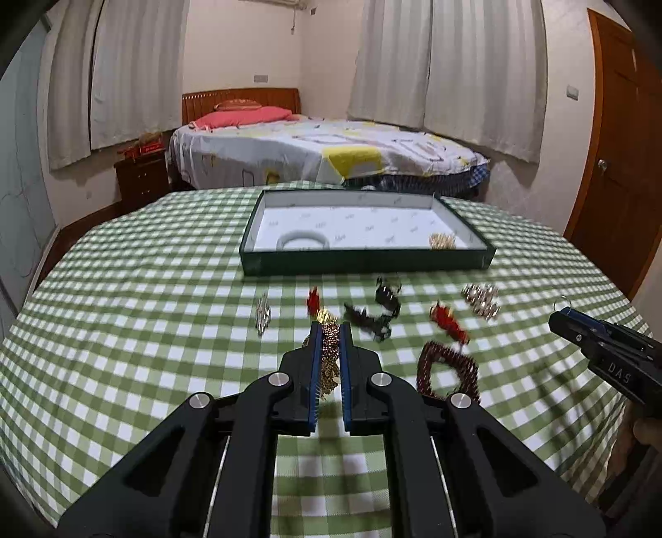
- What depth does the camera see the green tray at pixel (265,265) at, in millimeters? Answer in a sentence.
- In camera coordinates, the green tray at pixel (265,265) has a depth of 274 mm.
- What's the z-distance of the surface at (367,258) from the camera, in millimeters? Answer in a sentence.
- The distance between the lens and the surface at (367,258) is 283 mm.
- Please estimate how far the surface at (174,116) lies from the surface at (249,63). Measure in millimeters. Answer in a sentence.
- The 3D distance between the surface at (174,116) and the surface at (249,63) comes to 1020 mm.
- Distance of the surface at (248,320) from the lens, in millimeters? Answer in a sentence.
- The camera is separated from the surface at (248,320) by 228 mm.
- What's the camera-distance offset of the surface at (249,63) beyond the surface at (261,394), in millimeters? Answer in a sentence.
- The difference in camera distance, the surface at (249,63) minus the surface at (261,394), is 1895 mm.
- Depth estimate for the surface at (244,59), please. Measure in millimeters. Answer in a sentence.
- The surface at (244,59) has a depth from the camera of 1899 mm.
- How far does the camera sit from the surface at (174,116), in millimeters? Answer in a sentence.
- The z-distance from the camera to the surface at (174,116) is 1664 mm.
